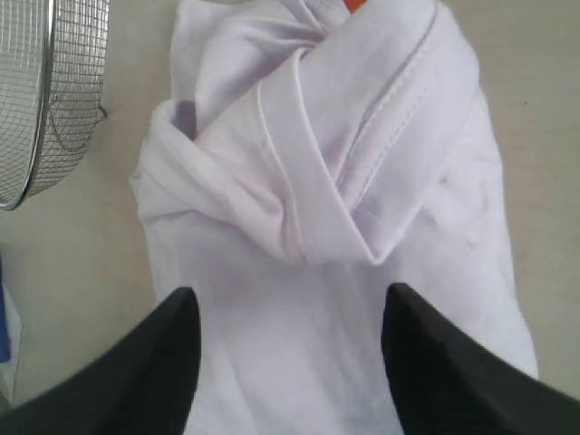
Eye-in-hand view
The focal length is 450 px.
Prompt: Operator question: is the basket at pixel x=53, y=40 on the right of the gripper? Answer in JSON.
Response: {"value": false}

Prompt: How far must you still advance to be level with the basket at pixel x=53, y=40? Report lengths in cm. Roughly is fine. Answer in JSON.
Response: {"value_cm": 21}

